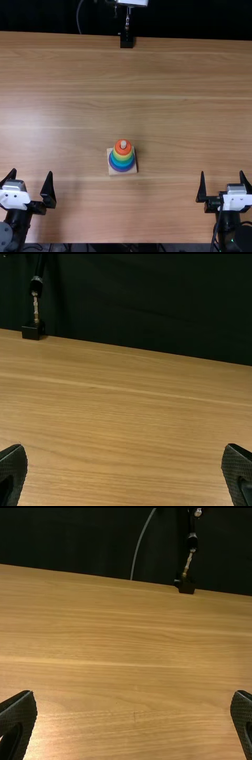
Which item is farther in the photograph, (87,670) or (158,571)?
(158,571)

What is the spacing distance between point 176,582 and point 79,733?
1.681 ft

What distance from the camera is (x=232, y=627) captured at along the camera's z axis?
477 millimetres

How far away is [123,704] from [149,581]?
1.731 ft

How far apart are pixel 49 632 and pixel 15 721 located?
0.987 ft

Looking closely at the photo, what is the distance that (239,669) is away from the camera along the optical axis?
35.5 centimetres

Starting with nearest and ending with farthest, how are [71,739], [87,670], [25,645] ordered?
[71,739] → [87,670] → [25,645]

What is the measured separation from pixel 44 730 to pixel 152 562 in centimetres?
58.8

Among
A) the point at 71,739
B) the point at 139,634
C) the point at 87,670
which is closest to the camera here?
the point at 71,739

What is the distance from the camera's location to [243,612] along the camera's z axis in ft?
1.844

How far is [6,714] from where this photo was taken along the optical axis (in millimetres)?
67

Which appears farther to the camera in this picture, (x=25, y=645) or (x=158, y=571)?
(x=158, y=571)

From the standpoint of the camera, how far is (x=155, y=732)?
23.8 cm

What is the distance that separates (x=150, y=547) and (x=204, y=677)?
1.542 ft

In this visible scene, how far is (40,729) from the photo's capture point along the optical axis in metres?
0.220

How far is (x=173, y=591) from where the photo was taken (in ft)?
1.944

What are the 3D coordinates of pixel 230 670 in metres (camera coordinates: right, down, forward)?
(0.180, 0.064, 0.349)

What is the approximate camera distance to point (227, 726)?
25.9cm

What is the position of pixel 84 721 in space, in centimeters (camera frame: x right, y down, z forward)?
(-4.8, 9.9, 23.6)

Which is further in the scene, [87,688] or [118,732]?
[87,688]

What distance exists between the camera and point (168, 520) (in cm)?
60.1

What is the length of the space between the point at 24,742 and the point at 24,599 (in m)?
0.404

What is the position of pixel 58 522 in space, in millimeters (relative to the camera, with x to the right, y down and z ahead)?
(-195, -321, 587)
